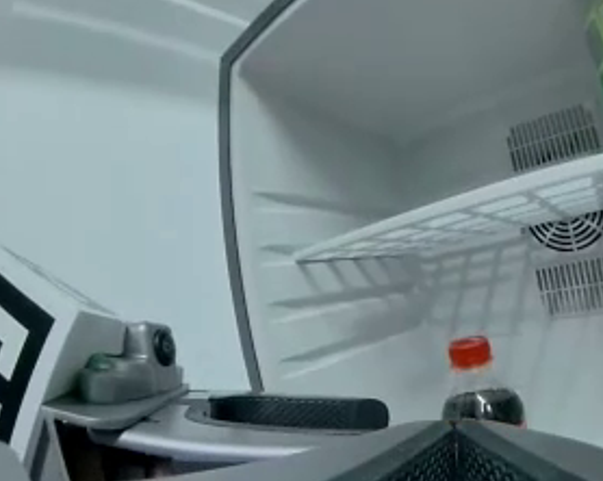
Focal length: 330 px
Along the viewing direction, how far away is point (452, 219), in metres?
Answer: 0.180m, roughly.
What's the z-distance of the bottle located at (478, 397) from the camera, in metres?
Answer: Approximately 0.178m.
what depth is point (252, 163) at
Give it in metres.
Answer: It's roughly 0.263m from the lens.
Need to know if point (369, 7) is further from the camera than point (552, 189).
Answer: yes
Not the pixel distance, the real one: how far is point (358, 107) from the bottle located at (478, 397), in metres?
Answer: My estimate is 0.279m.
